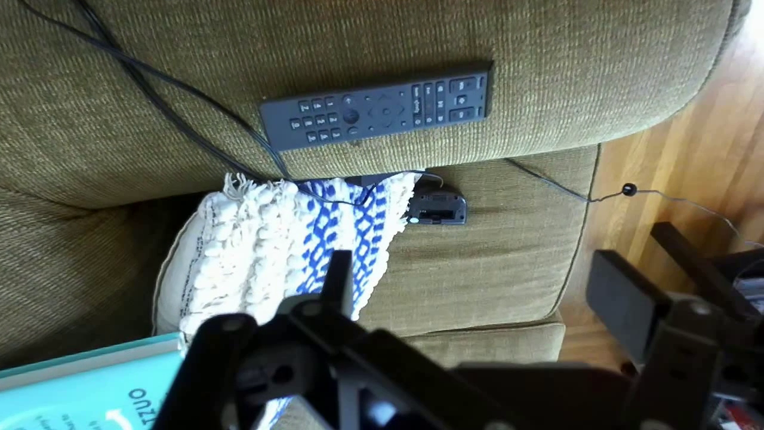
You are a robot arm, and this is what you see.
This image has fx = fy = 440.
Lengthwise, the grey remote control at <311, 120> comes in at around 0.17m.
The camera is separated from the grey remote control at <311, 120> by 0.33m.
